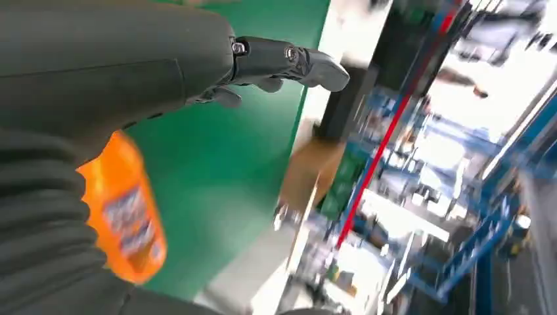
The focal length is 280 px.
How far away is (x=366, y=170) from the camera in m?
2.48

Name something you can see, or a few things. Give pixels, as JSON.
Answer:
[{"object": "orange bottle", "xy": [124, 210]}]
